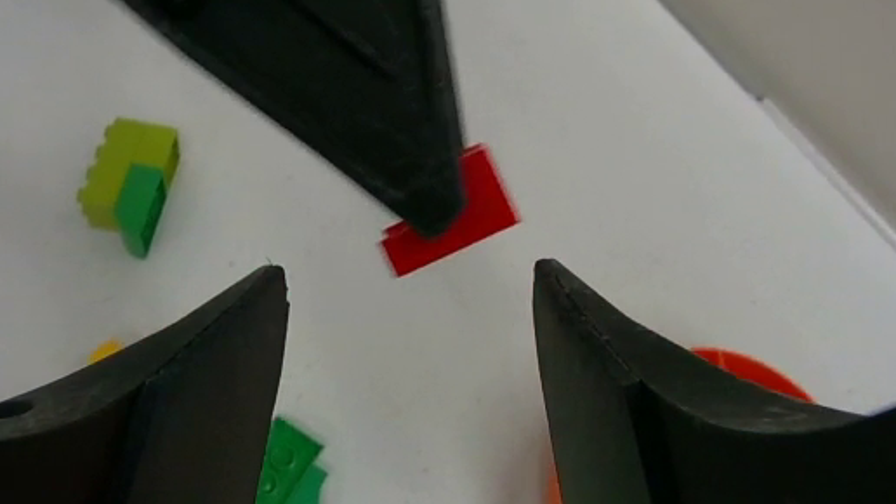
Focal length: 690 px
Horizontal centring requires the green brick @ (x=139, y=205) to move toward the right.
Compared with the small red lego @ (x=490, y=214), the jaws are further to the left in the image.
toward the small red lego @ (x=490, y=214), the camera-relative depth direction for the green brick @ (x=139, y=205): closer
